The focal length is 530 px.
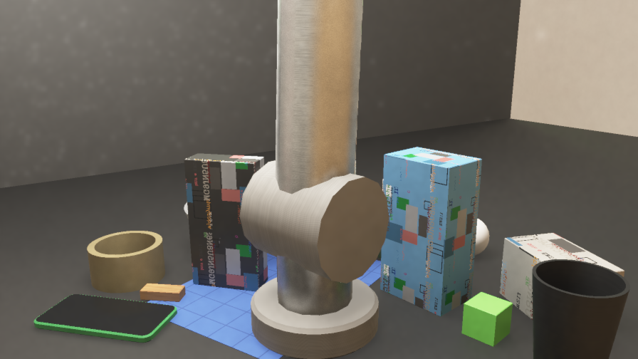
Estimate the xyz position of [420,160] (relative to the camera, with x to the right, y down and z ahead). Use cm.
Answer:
(11.3, -2.1, 58.7)

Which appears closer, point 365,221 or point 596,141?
point 365,221

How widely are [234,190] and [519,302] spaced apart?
0.358m

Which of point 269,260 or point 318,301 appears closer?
point 318,301

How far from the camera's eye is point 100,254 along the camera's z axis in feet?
2.152

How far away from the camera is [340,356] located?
1.718 feet

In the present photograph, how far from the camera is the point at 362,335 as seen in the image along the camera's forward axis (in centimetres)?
53.0

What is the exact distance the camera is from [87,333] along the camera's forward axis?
563mm

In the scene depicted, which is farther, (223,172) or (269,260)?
(269,260)

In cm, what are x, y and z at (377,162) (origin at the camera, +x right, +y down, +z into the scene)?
(14.9, -4.4, 133.9)

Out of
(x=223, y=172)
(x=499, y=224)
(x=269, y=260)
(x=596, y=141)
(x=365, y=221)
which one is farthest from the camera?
(x=596, y=141)

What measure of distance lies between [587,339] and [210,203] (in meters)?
0.423

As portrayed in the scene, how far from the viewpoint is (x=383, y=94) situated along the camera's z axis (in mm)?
1660

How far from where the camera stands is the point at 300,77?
482 millimetres

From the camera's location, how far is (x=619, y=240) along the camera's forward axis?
2.691 ft

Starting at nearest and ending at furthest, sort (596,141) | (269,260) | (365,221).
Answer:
(365,221)
(269,260)
(596,141)

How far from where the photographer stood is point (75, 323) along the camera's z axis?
574mm

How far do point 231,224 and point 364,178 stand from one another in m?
0.210

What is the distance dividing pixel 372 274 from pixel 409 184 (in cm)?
16.6

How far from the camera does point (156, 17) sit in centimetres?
122.7

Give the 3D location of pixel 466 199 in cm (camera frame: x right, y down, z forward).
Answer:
(16.4, 2.2, 58.7)

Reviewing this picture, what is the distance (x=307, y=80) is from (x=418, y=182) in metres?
0.187

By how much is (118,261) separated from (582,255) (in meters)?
0.541
